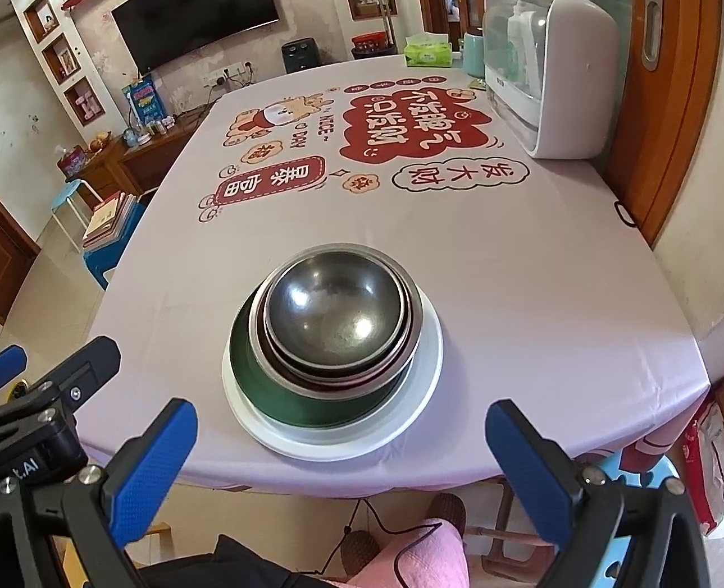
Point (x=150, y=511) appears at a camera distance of 71 millimetres.
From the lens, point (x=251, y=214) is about 522 millimetres away.
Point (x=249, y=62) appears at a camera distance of 1878 millimetres.
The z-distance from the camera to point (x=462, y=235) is 421 millimetres.
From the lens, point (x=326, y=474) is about 281 millimetres away.
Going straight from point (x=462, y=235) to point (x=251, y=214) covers 324 millimetres.
